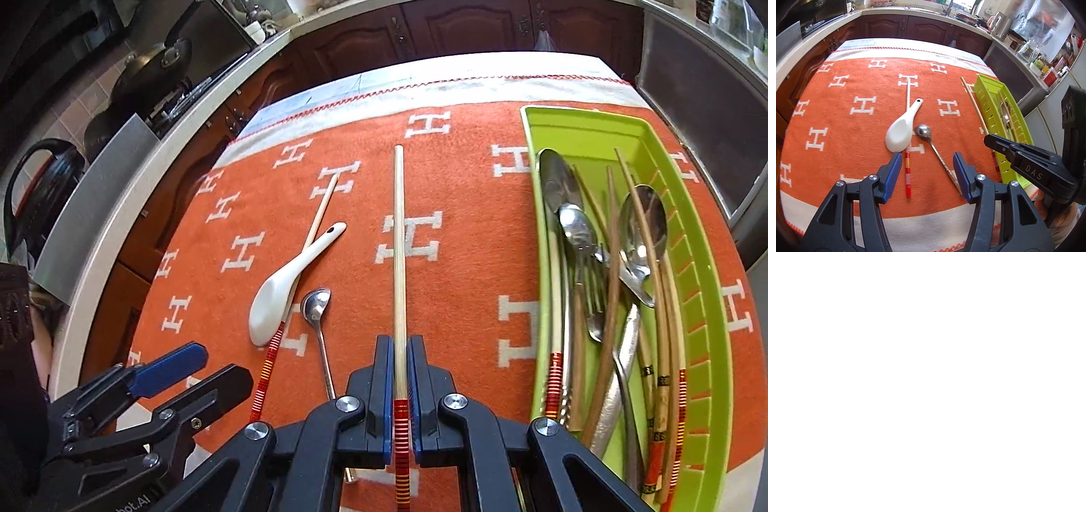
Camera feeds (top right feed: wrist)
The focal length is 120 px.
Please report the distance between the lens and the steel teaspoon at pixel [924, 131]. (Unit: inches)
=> 7.8 inches.
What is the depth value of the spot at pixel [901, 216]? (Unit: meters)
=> 0.123 meters.
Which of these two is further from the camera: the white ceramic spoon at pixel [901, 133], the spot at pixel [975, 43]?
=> The spot at pixel [975, 43].
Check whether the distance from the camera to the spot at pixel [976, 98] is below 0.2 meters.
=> No.
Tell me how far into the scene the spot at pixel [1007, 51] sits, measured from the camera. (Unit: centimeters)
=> 62.0 centimeters.
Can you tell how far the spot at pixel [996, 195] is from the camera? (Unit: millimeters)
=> 62 millimeters.
